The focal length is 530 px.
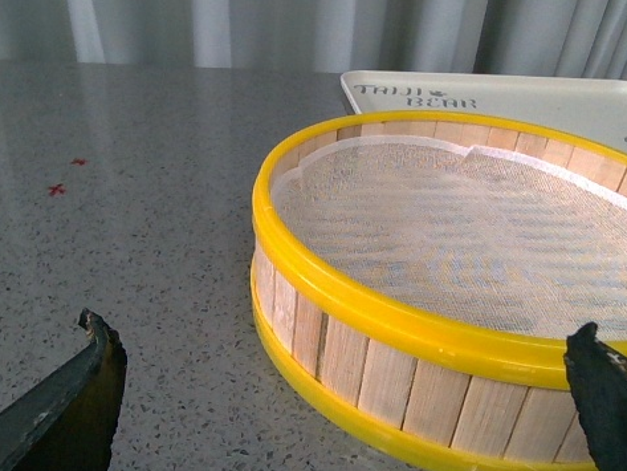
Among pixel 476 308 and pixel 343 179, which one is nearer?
pixel 476 308

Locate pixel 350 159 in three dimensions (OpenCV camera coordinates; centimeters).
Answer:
(2.3, -4.7, 33.1)

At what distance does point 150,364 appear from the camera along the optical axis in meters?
0.235

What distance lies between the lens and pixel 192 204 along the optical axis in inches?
14.25

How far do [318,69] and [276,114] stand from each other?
193mm

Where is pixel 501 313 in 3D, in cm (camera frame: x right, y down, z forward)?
(8.3, 3.5, 23.7)

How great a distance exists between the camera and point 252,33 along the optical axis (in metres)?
0.663

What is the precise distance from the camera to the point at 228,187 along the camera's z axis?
38.7cm

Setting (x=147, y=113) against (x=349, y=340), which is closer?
(x=349, y=340)

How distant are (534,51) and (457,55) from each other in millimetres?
98

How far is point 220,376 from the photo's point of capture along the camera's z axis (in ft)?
0.763

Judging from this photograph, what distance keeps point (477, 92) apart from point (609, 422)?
2.014ft

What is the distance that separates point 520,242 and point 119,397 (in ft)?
0.804

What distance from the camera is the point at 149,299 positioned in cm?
27.4

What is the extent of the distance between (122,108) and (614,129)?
1.673 feet

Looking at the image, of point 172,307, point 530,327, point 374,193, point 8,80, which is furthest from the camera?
point 8,80

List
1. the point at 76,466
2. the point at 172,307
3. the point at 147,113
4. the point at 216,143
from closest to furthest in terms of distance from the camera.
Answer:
the point at 76,466
the point at 172,307
the point at 216,143
the point at 147,113

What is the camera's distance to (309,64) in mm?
696

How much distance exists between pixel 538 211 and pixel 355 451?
19.1 centimetres

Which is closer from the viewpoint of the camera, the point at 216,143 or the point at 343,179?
the point at 343,179

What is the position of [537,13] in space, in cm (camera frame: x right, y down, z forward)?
(27.5, -27.2, 65.9)

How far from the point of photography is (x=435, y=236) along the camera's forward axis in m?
0.288

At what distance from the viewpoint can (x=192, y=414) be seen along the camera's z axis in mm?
214
